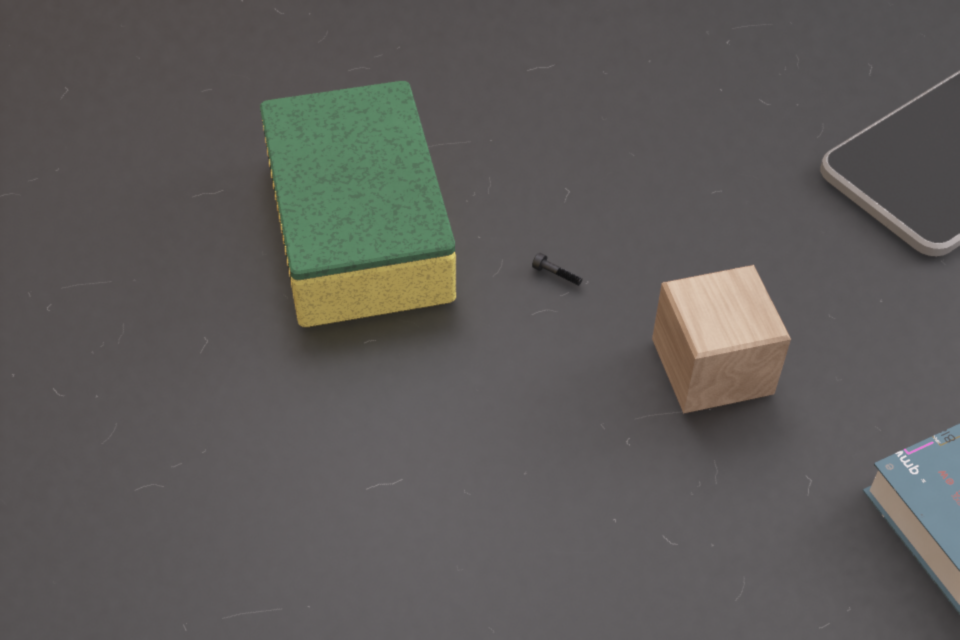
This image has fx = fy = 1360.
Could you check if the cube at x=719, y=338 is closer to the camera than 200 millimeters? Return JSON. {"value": false}
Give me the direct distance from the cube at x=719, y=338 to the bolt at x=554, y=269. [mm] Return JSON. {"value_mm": 95}
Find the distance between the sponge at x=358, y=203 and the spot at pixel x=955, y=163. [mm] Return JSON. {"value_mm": 281}
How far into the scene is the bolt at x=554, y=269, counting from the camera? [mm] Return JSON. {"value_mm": 599}
